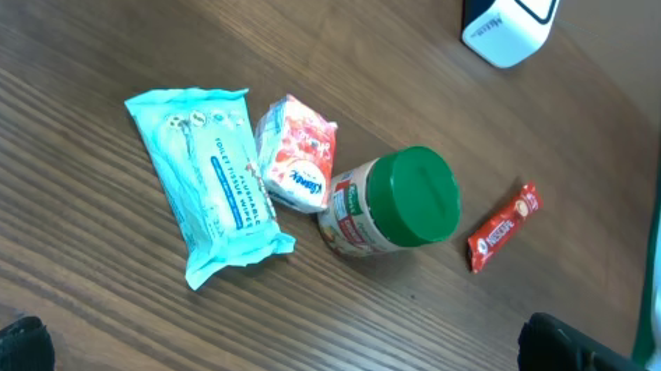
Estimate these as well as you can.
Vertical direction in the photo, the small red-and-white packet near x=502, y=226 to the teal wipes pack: up.
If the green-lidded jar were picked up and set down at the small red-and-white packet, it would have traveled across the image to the right.
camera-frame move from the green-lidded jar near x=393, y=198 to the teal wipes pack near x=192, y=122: 4.9 inches left, 1.9 inches up and 0.1 inches forward
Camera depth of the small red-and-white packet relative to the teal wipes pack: farther.
